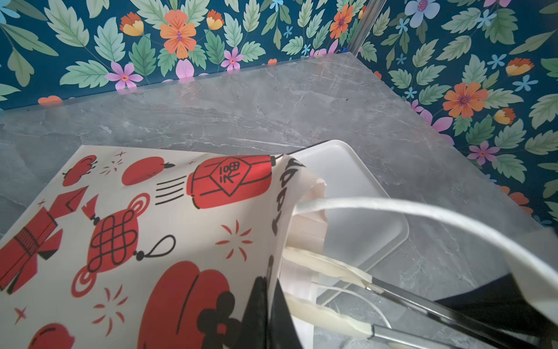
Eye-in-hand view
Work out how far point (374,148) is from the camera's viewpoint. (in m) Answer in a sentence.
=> The depth of point (374,148) is 0.457 metres.
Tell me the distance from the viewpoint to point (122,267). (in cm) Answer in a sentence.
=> Point (122,267) sits 14.9 centimetres from the camera.
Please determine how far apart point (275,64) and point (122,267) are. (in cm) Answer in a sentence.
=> The segment joining point (275,64) and point (122,267) has a length of 57.6 centimetres.
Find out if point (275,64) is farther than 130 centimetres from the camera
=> Nope.
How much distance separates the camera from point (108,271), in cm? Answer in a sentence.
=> The distance between the lens and point (108,271) is 15.1 centimetres.
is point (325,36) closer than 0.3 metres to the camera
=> Nope.
